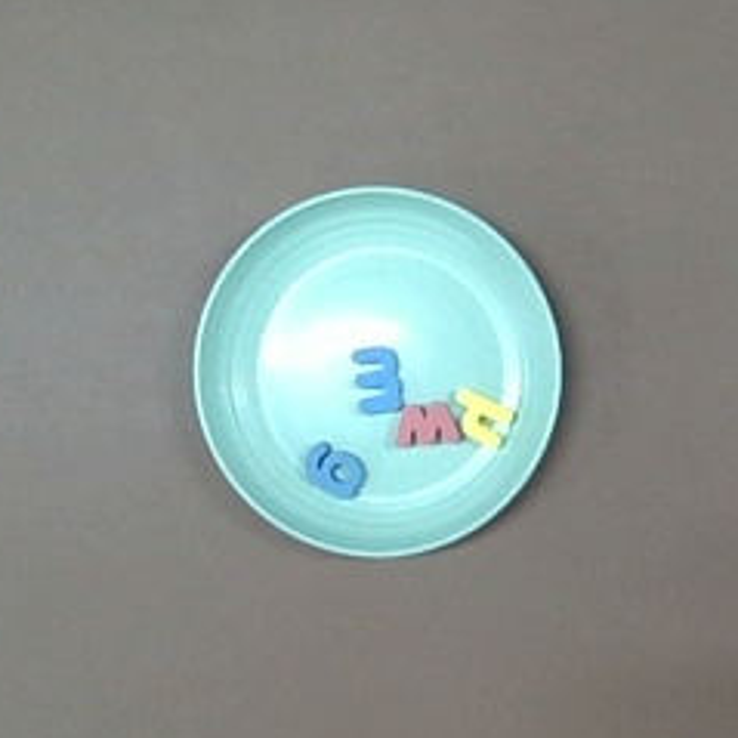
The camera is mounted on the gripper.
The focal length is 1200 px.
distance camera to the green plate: 0.66 m
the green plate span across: 0.20 m
